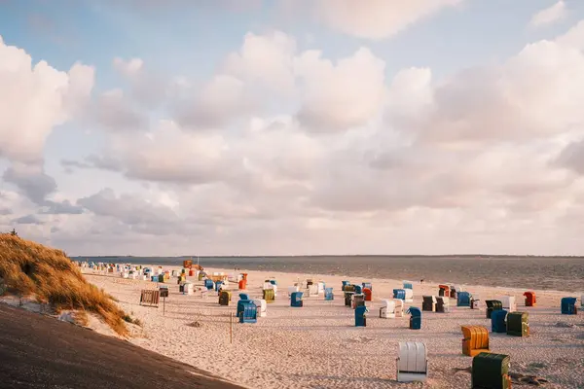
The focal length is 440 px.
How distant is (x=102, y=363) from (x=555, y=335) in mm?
19859

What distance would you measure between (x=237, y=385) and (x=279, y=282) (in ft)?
161

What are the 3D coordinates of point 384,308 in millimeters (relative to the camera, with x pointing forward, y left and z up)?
(25344, -5363, -6599)

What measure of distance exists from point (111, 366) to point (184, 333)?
9.65 m

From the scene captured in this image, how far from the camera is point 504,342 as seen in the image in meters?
18.7

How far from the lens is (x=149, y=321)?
1927 centimetres

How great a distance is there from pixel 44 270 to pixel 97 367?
30.9 ft

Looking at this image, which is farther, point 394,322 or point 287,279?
point 287,279

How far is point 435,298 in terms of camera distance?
29.0 metres

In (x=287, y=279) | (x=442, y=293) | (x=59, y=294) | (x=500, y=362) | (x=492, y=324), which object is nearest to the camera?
(x=500, y=362)

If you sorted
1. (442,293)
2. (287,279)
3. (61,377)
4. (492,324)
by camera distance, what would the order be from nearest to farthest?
(61,377) → (492,324) → (442,293) → (287,279)

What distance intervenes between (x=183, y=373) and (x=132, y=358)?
1.33 m

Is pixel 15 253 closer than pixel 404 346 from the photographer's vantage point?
No

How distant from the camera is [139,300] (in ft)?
99.2

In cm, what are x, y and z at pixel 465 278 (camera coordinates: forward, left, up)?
(7906, -3127, -1515)

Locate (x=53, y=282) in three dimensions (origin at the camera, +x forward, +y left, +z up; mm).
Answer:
(15430, 8394, -3094)

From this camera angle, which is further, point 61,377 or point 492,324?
point 492,324

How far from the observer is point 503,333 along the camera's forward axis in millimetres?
20734

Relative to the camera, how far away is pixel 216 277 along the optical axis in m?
53.3

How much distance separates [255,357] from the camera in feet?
50.6

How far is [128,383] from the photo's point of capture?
315 inches

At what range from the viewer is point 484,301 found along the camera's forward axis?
116 feet

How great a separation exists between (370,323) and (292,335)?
5.37 m
